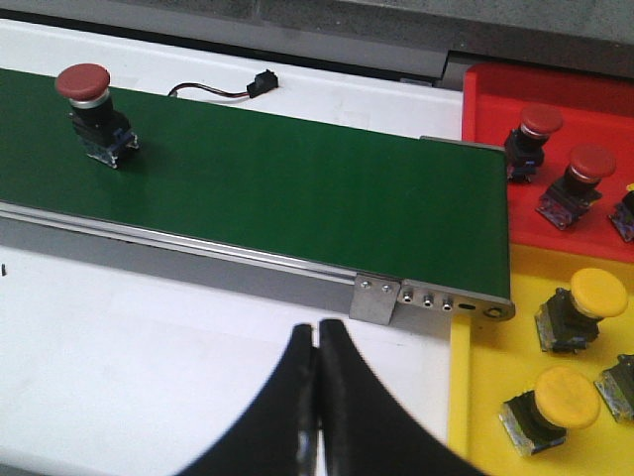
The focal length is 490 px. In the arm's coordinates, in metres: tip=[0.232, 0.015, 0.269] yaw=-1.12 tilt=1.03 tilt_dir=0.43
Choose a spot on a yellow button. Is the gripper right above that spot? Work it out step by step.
Yellow button: pixel (567, 399)
Going straight down, the gripper lands: below the picture
Offset right in the picture ≈ 0.152 m
Offset up in the picture ≈ 0.055 m
Picture right, in the arm's axes = (cos(yaw), sin(yaw)) = (cos(-1.12), sin(-1.12)) = (0.436, -0.900)
Picture up, in the arm's axes = (-sin(yaw), cos(yaw)) = (0.900, 0.436)
Move = offset right × picture right + offset up × picture up = 0.152 × (0.436, -0.900) + 0.055 × (0.900, 0.436) = (0.116, -0.113) m
Target = tip + move = (0.232, 0.015) + (0.116, -0.113) = (0.348, -0.098) m
Length of the move = √(0.116² + (-0.113)²) = 0.162 m
Lined up (within 0.02 m)? 0.162 ≥ 0.02, so no
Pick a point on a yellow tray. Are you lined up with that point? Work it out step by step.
Yellow tray: pixel (498, 361)
Going straight down, the gripper lands: below the picture
Offset right in the picture ≈ 0.148 m
Offset up in the picture ≈ 0.111 m
Picture right, in the arm's axes = (cos(yaw), sin(yaw)) = (cos(-1.12), sin(-1.12)) = (0.436, -0.900)
Picture up, in the arm's axes = (-sin(yaw), cos(yaw)) = (0.900, 0.436)
Move = offset right × picture right + offset up × picture up = 0.148 × (0.436, -0.900) + 0.111 × (0.900, 0.436) = (0.164, -0.085) m
Target = tip + move = (0.232, 0.015) + (0.164, -0.085) = (0.396, -0.070) m
Length of the move = √(0.164² + (-0.085)²) = 0.185 m
Lined up (within 0.02 m)? 0.185 ≥ 0.02, so no
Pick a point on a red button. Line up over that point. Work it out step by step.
Red button: pixel (84, 81)
Going straight down, the gripper lands: below the picture
Offset right in the picture ≈ -0.163 m
Offset up in the picture ≈ 0.252 m
Picture right, in the arm's axes = (cos(yaw), sin(yaw)) = (cos(-1.12), sin(-1.12)) = (0.436, -0.900)
Picture up, in the arm's axes = (-sin(yaw), cos(yaw)) = (0.900, 0.436)
Move = offset right × picture right + offset up × picture up = -0.163 × (0.436, -0.900) + 0.252 × (0.900, 0.436) = (0.156, 0.257) m
Target = tip + move = (0.232, 0.015) + (0.156, 0.257) = (0.388, 0.272) m
Length of the move = √(0.156² + 0.257²) = 0.301 m
Lined up before moving (within 0.02 m)? 0.301 ≥ 0.02, so no
